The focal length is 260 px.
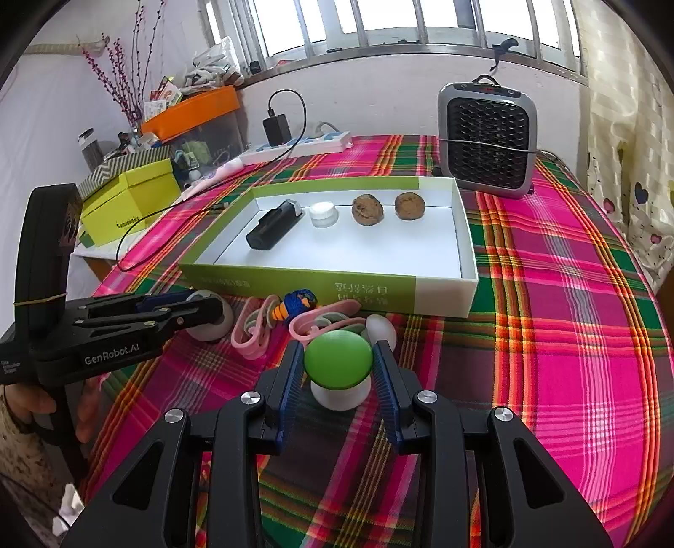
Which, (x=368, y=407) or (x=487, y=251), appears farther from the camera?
(x=487, y=251)

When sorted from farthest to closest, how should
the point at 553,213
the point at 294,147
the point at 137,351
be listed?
the point at 294,147 → the point at 553,213 → the point at 137,351

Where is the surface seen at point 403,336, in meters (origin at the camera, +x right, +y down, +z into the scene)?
(0.043, 0.034, 0.158)

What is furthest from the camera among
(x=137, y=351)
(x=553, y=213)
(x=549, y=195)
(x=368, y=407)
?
(x=549, y=195)

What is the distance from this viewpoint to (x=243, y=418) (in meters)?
0.068

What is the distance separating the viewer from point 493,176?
0.234m

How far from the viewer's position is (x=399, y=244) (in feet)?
0.724

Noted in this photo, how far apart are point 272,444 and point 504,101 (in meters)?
0.319

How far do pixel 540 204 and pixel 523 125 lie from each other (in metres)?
0.106

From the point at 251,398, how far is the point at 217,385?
10.0 centimetres

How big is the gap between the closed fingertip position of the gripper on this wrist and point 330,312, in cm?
4.0

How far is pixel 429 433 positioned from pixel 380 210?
0.206m

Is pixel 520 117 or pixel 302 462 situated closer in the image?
pixel 302 462

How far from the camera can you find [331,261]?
221 millimetres

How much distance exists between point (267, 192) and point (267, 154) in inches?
10.19

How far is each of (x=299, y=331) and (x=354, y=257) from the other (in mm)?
87

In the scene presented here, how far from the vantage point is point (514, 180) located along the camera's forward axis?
0.221 meters

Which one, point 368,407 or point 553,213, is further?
point 553,213

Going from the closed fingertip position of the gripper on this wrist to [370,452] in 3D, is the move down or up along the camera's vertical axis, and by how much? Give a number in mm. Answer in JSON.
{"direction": "down", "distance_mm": 51}

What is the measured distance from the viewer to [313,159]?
1.454 ft

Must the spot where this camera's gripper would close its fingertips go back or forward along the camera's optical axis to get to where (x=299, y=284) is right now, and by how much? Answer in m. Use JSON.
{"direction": "forward", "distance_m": 0.045}

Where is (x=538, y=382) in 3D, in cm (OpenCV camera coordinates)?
(12.2, 6.0, 11.2)

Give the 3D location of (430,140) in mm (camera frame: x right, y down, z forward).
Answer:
(192, -286, 440)

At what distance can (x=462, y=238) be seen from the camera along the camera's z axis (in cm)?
18.6

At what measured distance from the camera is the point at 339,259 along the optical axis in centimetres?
22.2

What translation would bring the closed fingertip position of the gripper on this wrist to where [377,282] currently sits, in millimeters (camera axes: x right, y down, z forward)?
(24, -36, 24)

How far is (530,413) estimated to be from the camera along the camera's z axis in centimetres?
10.1
